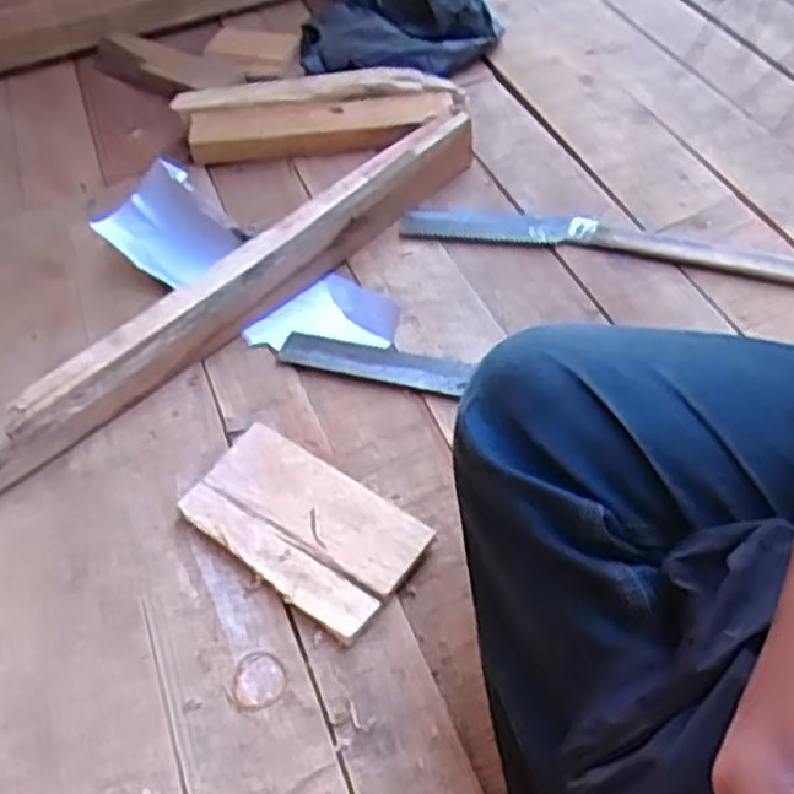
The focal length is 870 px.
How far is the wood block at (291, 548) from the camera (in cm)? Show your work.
Endpoints: (218, 460), (395, 592)
True size: about 16.4 cm
Size in the image = sqrt((395 - 218)^2 + (592 - 460)^2) = 221 px
Distance from the camera = focal length * true size / size in the image = 870 * 16.4 / 221 = 64.6 cm
